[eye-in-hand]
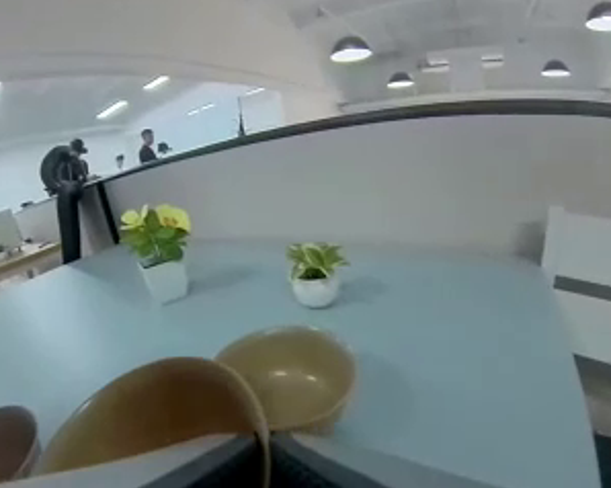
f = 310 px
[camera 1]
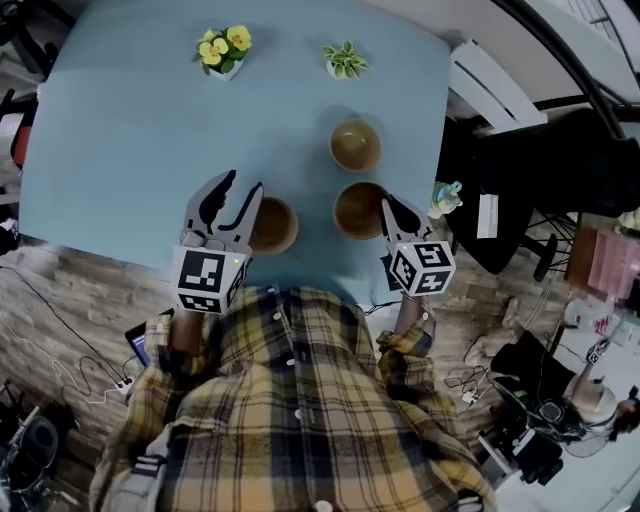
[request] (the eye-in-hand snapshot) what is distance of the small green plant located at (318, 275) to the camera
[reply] The small green plant located at (318, 275) sits 0.386m from the camera.
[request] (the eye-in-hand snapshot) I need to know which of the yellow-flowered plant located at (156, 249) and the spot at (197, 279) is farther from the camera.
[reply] Checking the yellow-flowered plant located at (156, 249) against the spot at (197, 279), the farther from the camera turns out to be the spot at (197, 279).
